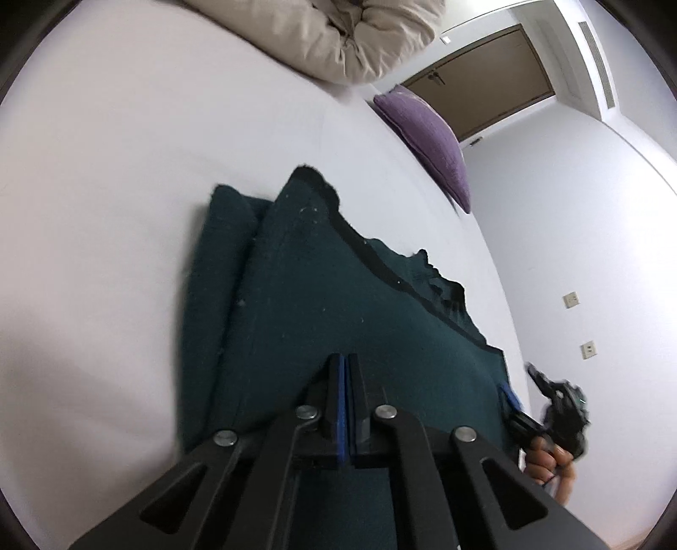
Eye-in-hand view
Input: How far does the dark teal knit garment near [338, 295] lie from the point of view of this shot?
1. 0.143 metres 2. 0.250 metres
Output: 1.
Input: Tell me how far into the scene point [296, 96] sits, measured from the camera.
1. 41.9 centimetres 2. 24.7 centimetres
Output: 2.
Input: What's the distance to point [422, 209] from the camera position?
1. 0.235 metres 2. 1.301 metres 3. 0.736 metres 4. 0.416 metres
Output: 4.
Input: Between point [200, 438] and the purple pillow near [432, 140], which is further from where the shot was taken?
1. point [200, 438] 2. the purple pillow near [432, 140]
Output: 2.
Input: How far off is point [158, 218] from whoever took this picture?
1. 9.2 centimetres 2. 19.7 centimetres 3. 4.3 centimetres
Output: 1.
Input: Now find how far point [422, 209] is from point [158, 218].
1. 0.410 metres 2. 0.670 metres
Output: 1.
